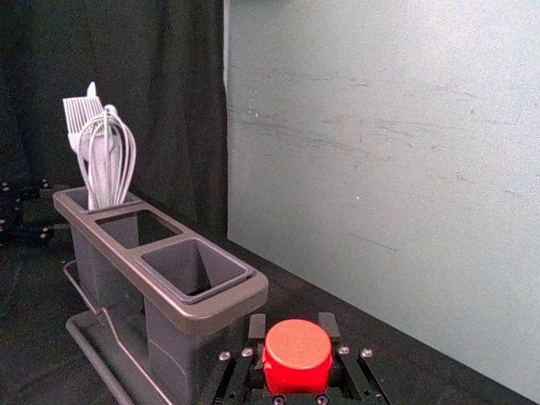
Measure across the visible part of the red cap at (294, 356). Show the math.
Actual span ≈ 2.6 cm
Edges: (262, 357), (330, 355)
Apparent span = √((330 - 262)² + (357 - 355)²) = 68 px
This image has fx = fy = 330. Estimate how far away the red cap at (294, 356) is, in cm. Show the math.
Distance = focal length × actual span / apparent span = 330 × 2.6 / 68 = 12.6 cm
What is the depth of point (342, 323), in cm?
40.8
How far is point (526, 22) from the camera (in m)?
0.479
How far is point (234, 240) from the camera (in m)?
1.061
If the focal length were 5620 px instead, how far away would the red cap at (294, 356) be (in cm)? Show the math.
Distance = focal length × actual span / apparent span = 5620 × 2.6 / 68 = 214.9 cm
